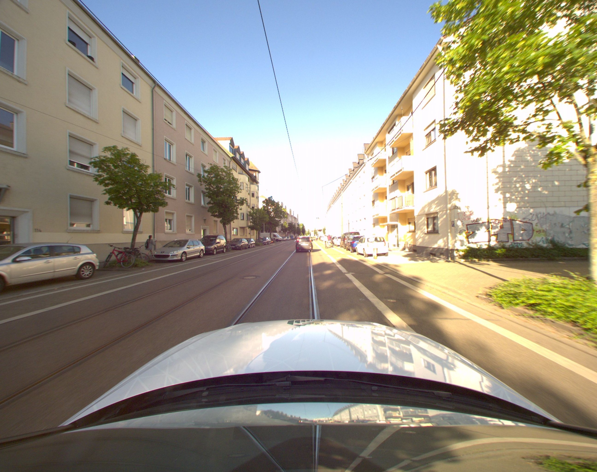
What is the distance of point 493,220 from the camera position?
11735 mm

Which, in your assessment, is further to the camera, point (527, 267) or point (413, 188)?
point (413, 188)

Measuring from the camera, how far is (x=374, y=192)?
2587 centimetres

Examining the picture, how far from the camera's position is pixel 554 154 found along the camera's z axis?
4.33m

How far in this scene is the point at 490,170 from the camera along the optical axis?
11.7m

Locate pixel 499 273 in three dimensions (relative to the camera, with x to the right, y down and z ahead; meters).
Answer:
(6.70, 1.31, 7.60)

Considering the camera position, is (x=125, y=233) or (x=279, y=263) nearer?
(x=279, y=263)

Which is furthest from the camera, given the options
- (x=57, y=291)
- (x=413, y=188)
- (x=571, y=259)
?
(x=413, y=188)

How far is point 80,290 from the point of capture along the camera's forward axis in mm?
6971

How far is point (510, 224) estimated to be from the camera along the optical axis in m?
11.7

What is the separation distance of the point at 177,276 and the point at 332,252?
1335 centimetres

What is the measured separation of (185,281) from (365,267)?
7549 mm

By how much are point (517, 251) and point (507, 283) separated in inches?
334

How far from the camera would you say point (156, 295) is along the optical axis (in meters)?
5.98

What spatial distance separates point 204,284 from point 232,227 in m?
30.2

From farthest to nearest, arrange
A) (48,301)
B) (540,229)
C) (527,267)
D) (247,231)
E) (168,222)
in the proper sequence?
(247,231) > (168,222) > (540,229) > (527,267) > (48,301)

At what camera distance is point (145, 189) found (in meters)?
11.6

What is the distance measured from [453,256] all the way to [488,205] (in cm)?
315

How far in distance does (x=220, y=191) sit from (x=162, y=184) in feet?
37.0

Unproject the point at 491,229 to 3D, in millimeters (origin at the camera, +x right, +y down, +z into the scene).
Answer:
(9901, -278, 11689)

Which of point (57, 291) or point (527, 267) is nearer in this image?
point (57, 291)

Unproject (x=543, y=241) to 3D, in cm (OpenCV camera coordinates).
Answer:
(1256, 33, 1163)

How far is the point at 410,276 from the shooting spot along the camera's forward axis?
8351mm
